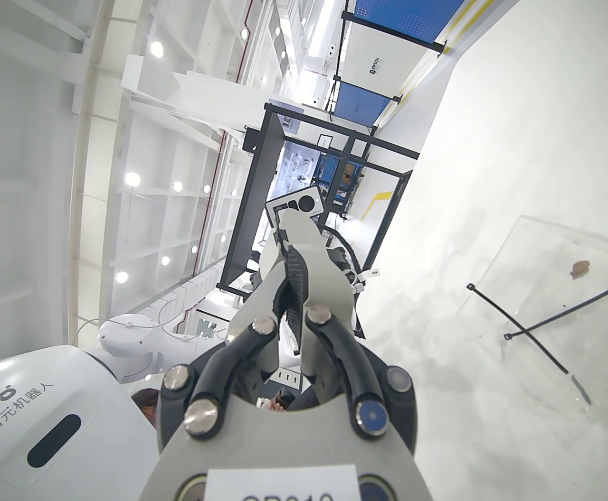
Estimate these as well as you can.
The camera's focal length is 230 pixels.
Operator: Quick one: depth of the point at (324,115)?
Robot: It's roughly 3.0 meters from the lens.
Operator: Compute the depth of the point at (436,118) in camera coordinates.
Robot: Close to 0.5 meters.
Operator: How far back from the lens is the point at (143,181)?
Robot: Roughly 2.5 meters from the viewpoint.
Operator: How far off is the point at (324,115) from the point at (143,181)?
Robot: About 2.3 meters, straight-line.
